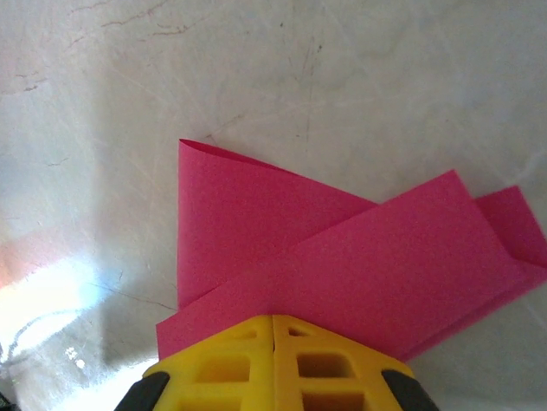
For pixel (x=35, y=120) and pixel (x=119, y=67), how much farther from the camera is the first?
32 mm
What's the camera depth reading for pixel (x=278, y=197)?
74 mm
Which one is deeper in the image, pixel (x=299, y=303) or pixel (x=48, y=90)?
pixel (x=48, y=90)
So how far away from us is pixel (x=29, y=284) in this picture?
190 mm
